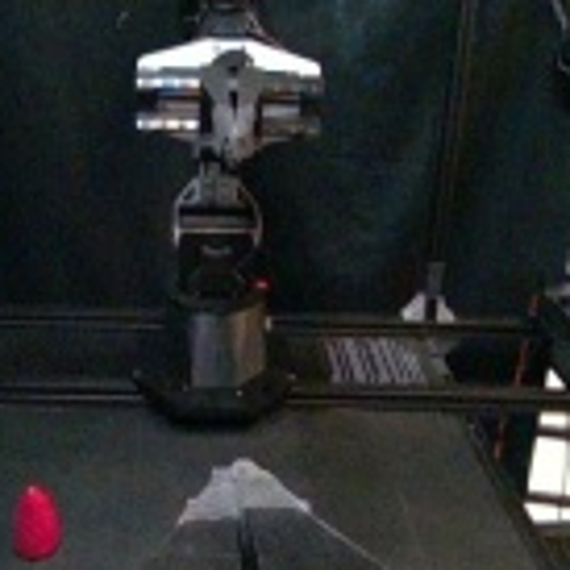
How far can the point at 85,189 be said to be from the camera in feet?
3.336

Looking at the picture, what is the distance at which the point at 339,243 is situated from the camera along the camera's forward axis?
1.073m

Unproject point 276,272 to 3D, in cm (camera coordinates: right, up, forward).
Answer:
(-1.6, 1.4, 107.6)

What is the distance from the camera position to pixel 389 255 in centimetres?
108.7

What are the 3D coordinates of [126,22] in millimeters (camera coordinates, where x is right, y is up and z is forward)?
(-236, 290, 969)

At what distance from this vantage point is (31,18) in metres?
0.955

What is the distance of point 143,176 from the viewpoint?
1.018 metres

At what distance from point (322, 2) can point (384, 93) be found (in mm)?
139

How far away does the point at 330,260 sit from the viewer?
42.43 inches

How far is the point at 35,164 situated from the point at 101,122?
0.390ft

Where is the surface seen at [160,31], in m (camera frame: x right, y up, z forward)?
(-0.186, 0.280, 0.973)

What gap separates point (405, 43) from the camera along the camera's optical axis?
40.10 inches

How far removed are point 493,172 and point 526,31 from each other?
0.523 feet

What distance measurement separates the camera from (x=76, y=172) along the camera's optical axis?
3.312 ft

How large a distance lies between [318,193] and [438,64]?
22.6 centimetres

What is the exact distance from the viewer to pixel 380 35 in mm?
1011
